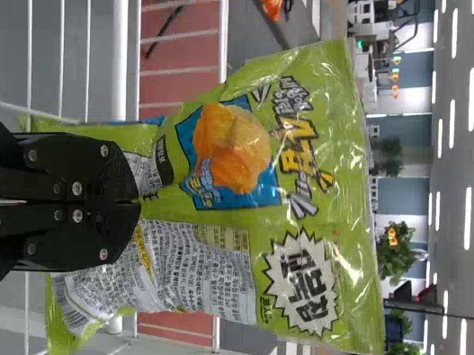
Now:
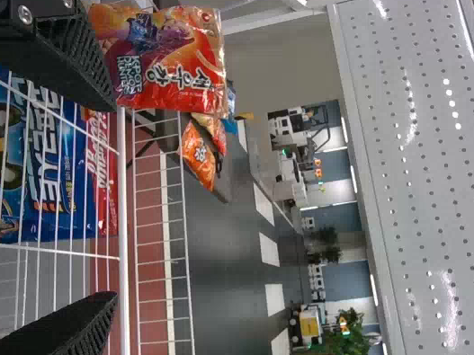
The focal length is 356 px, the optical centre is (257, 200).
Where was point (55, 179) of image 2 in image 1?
out of view
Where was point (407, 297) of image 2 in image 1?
out of view
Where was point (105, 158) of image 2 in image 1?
out of view
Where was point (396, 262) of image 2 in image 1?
out of view
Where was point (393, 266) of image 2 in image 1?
out of view
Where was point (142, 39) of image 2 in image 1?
out of view
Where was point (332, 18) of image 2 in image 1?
out of view
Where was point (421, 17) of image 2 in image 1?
out of view
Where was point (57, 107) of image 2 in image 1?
out of view
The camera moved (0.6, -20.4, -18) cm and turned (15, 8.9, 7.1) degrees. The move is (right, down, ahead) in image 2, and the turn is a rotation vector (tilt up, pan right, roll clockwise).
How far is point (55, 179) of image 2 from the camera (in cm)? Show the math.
Match in image 1: out of view, so can't triangulate
Depth: about 46.4 cm
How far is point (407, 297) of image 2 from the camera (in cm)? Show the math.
Match in image 1: out of view, so can't triangulate
Depth: about 41.6 cm
